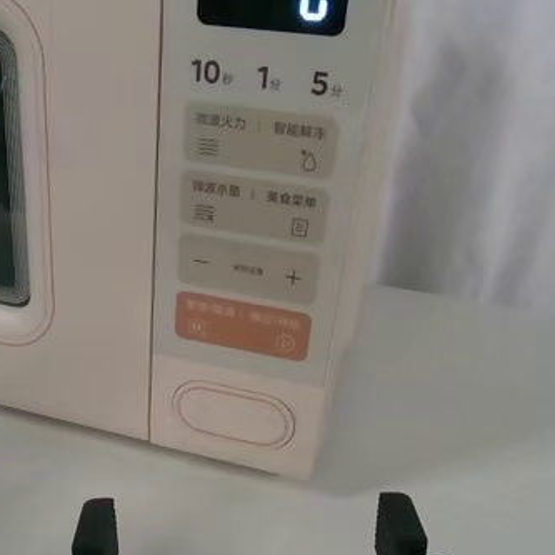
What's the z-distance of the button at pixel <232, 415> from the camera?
Roughly 0.303 meters.
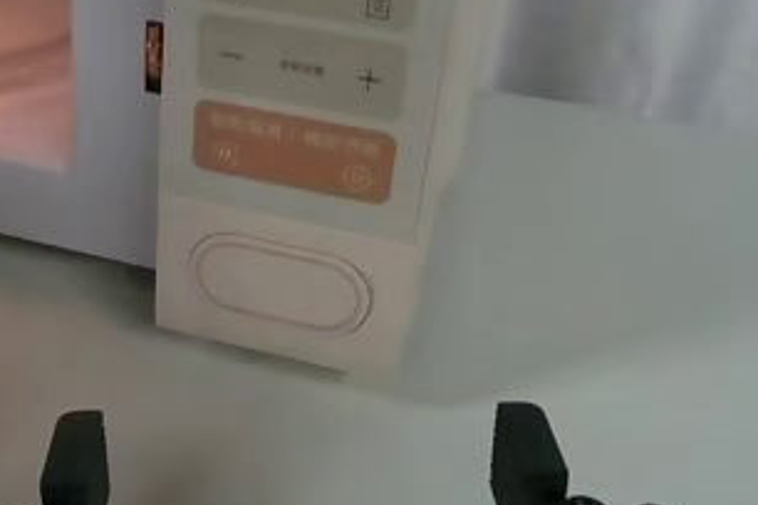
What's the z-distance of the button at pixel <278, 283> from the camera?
Roughly 0.302 meters.
